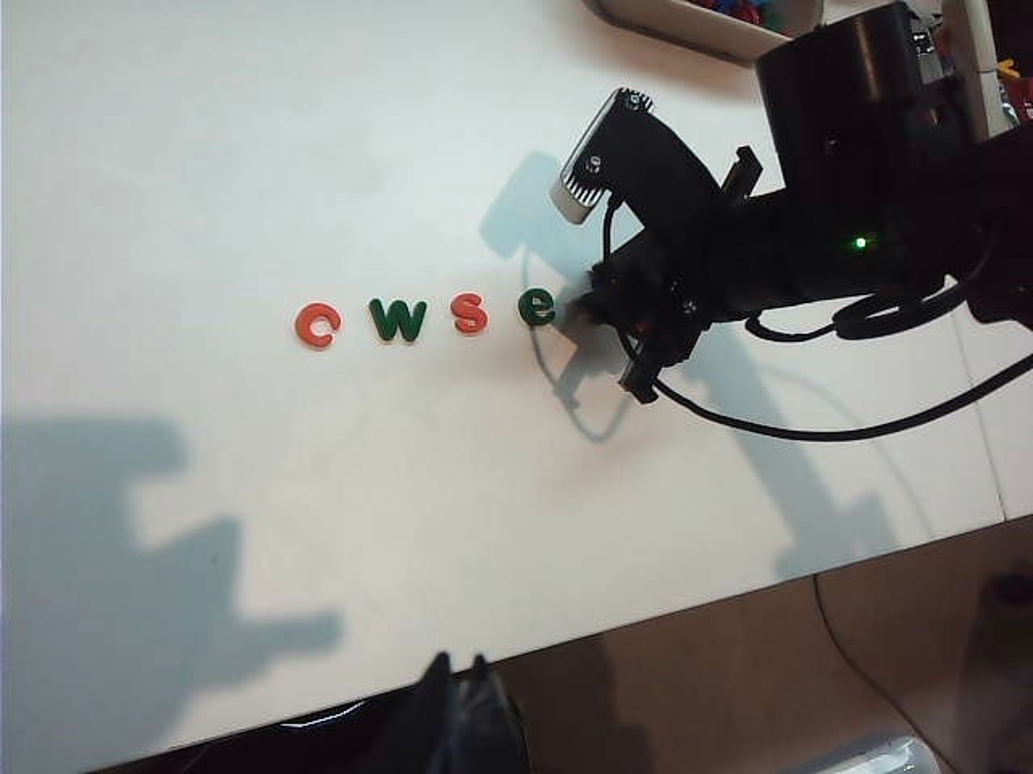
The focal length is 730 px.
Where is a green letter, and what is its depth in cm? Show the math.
Position in the image: (396, 318)
Edge pixels: (374, 319), (422, 322)
Apparent span = sqrt((422 - 374)^2 + (322 - 319)^2) = 48 px
Physical span: about 2.7 cm
Distance = focal length * physical span / apparent span = 730 * 2.7 / 48 = 41.1 cm
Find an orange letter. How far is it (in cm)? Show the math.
Position in the image: (472, 318)
Edge pixels: (464, 294), (474, 333)
Apparent span = sqrt((474 - 464)^2 + (333 - 294)^2) = 40 px
Physical span: about 2.5 cm
Distance = focal length * physical span / apparent span = 730 * 2.5 / 40 = 45.6 cm
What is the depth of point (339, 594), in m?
0.384
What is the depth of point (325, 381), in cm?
40.3
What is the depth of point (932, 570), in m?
1.559
